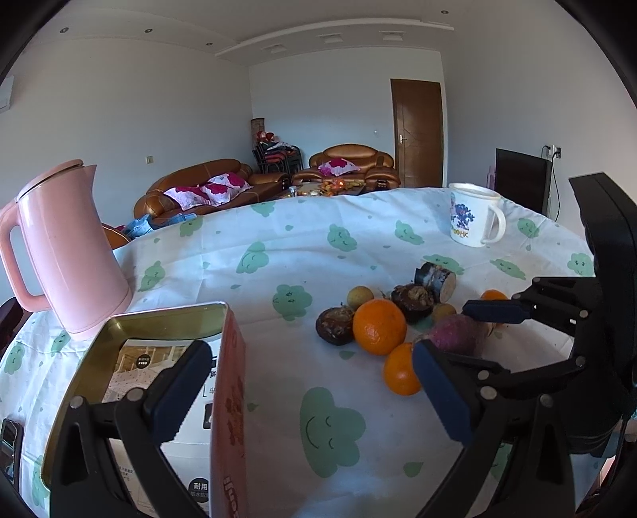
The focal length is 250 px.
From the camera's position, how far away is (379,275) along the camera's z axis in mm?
297

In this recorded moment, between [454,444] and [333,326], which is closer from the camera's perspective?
[454,444]

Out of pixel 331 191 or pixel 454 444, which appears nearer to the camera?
pixel 454 444

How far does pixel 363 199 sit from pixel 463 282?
0.243 m

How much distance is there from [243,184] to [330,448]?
10.405 feet

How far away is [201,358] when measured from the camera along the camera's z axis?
9.3 cm

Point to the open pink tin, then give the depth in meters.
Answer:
(227, 399), 0.132 meters

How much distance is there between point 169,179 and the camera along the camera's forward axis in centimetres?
224.5

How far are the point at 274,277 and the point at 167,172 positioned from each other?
9.693ft

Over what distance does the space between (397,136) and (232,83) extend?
3.021 metres

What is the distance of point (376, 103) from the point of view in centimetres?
327.8

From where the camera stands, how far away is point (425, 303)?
0.709ft

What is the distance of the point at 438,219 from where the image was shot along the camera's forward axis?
1.379ft

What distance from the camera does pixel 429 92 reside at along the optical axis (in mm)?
2913

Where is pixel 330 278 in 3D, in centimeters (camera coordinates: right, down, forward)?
(2.4, 0.7, 30.4)

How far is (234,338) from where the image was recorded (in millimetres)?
182

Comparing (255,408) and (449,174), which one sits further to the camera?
(449,174)

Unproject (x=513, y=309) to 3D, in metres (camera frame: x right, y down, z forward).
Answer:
(0.143, 0.026, 0.127)
